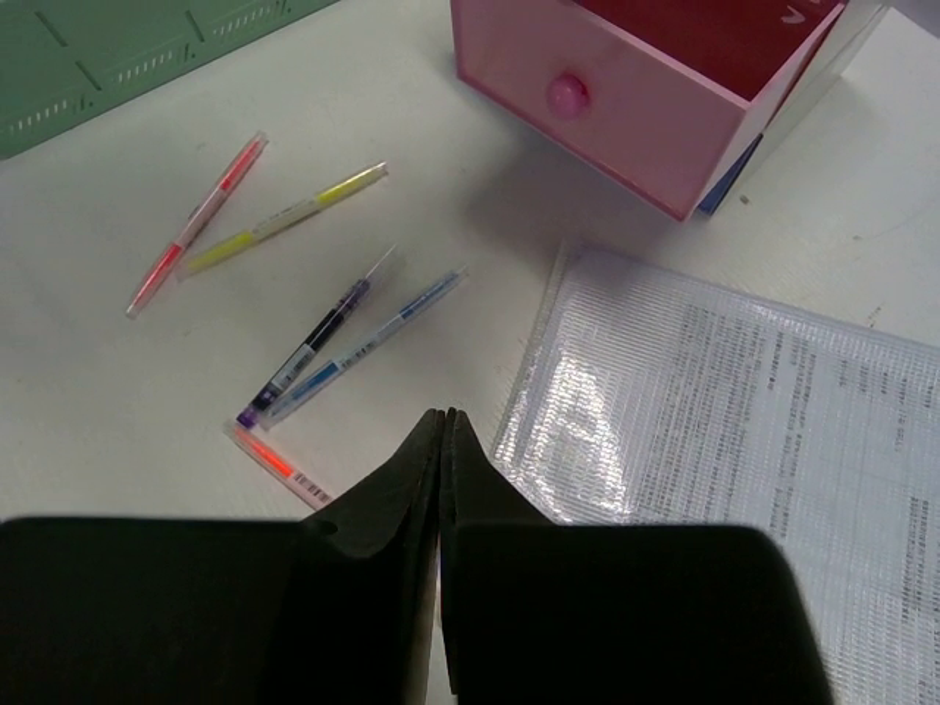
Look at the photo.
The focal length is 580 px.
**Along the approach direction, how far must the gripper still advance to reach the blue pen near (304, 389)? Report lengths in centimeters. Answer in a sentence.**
The forward distance from the fingertips along the approach axis to the blue pen near (304, 389) is 11.6 cm.

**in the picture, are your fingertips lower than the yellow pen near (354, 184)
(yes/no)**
Yes.

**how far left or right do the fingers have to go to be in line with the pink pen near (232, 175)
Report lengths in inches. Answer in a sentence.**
Lining my fingers up with the pink pen near (232, 175) takes a sideways move of 6.2 in left.

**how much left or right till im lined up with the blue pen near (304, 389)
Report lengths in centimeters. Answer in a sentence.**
The horizontal offset in the image from the tool tip to the blue pen near (304, 389) is 9.1 cm left.

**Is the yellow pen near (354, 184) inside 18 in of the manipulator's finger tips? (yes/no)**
yes

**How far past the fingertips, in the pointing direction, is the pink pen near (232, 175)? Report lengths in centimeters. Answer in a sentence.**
The approach depth from the fingertips to the pink pen near (232, 175) is about 26.0 cm.

